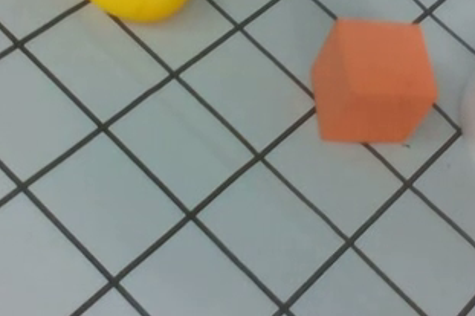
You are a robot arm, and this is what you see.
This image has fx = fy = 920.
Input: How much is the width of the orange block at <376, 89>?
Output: approximately 5.1 centimeters
